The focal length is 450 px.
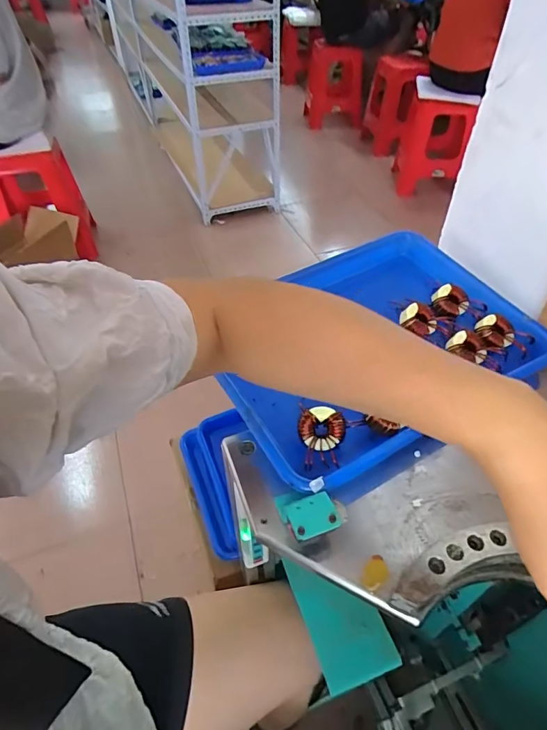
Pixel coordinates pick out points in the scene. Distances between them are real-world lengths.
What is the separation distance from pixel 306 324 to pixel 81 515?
4.256 feet

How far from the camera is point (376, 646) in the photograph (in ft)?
1.584

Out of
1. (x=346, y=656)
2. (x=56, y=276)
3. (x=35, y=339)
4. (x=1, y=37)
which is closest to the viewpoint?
(x=35, y=339)

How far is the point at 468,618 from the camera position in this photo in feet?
2.329

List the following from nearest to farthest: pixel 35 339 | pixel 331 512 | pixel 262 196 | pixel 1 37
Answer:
pixel 35 339 < pixel 331 512 < pixel 1 37 < pixel 262 196

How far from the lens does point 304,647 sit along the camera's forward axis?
0.582 meters

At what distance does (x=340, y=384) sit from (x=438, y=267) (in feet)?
1.217

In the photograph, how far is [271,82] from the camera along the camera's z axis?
2.334 meters

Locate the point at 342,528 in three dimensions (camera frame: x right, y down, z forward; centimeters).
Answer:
(5.9, 14.0, 38.1)

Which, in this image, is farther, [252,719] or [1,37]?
[1,37]

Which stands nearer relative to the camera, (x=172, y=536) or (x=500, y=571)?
(x=500, y=571)

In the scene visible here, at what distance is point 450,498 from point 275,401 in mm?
181

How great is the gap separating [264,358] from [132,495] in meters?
1.225

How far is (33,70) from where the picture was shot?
2.087 m

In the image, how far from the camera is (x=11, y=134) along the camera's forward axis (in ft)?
5.913

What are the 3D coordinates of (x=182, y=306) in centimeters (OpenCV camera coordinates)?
(-6.0, -3.9, 29.6)

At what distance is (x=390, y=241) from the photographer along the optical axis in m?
0.600

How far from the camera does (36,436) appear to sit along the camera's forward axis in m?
0.220

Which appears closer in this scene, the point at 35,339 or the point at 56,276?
the point at 35,339

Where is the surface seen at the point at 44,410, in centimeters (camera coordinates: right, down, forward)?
(-10.9, 2.2, 21.2)

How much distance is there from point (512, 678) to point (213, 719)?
70.7 centimetres

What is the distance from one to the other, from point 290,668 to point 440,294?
50.1cm

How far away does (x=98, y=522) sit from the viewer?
134.2 cm
